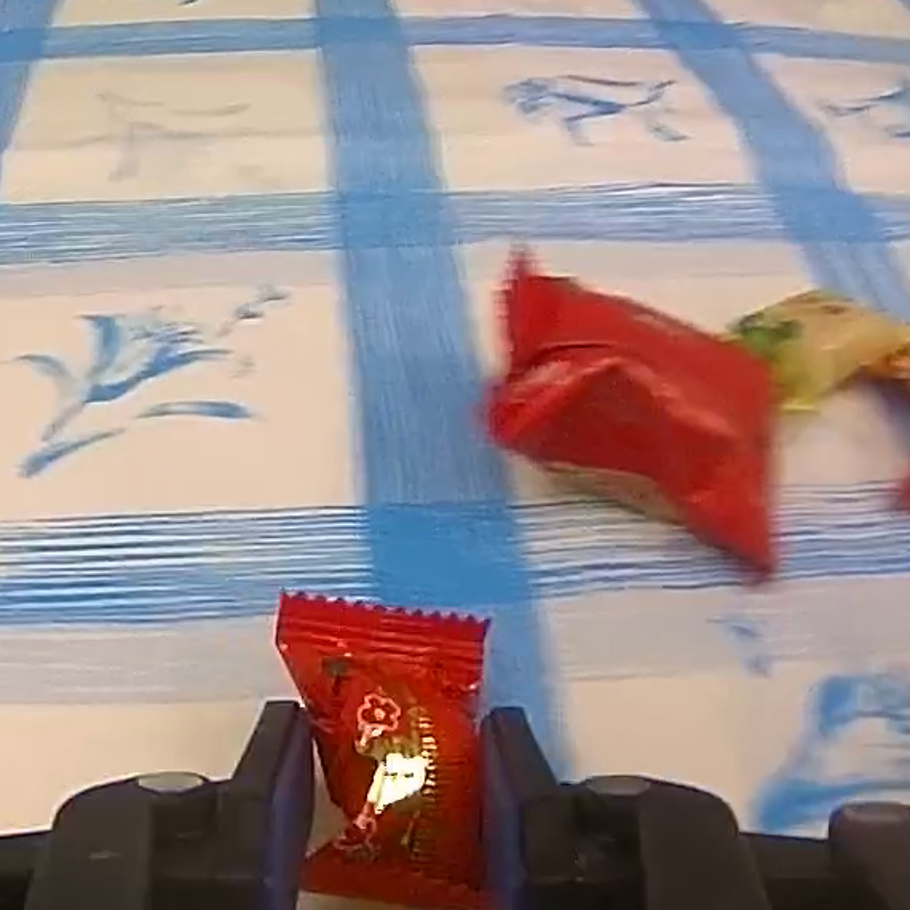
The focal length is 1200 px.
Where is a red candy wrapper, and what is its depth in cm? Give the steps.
Location: (383, 682)
Endpoints: (381, 608), (383, 899)
Apparent size = √((383 - 381)² + (899 - 608)²) = 291 px
Real size ≈ 3.7 cm
Distance = focal length · real size / apparent size = 1200 · 3.7 / 291 = 15.3 cm
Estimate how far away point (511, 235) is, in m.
0.282
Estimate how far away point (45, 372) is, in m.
0.240
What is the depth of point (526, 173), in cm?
30.2
